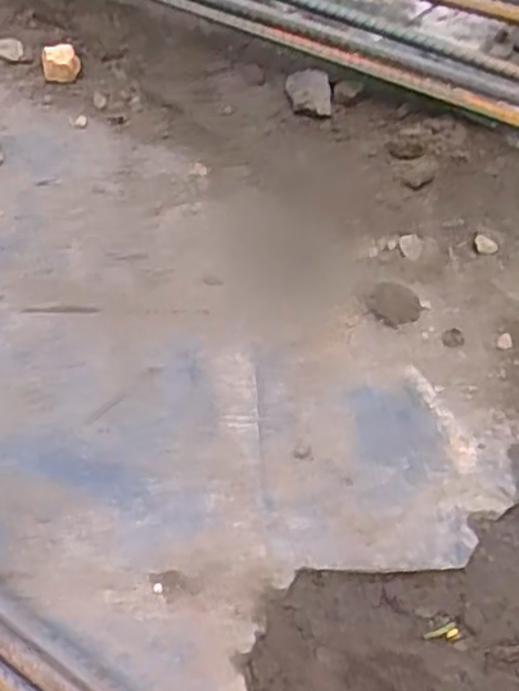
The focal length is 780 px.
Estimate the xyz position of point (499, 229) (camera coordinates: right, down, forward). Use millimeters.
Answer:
(188, -91, 617)

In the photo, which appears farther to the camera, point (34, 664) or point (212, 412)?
point (212, 412)

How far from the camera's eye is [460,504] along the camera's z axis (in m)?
0.516

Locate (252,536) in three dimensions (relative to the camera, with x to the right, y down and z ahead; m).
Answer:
(-0.005, 0.123, 0.499)

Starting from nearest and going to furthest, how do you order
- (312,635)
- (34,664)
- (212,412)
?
(34,664)
(312,635)
(212,412)

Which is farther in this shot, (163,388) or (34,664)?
(163,388)

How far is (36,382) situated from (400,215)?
0.312 meters

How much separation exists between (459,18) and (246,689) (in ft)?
1.965

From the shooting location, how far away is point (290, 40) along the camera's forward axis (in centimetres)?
65.5

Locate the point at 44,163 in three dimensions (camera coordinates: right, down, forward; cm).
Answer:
(-18.3, -15.5, 65.6)

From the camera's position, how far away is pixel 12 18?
0.761 m

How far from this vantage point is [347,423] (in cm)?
54.3

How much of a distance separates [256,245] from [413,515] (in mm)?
244

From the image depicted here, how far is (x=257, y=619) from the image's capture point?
1.543 ft

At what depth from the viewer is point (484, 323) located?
58.5 centimetres

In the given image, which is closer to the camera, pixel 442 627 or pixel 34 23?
pixel 442 627

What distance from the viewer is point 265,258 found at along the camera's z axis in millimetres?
615

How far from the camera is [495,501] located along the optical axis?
1.700 feet

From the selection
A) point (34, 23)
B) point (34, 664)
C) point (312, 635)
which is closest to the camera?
point (34, 664)

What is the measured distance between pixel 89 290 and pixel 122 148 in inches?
6.13

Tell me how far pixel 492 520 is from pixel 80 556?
26.6 cm

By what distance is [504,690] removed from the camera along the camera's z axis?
47.8cm

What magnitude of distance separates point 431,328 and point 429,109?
200mm
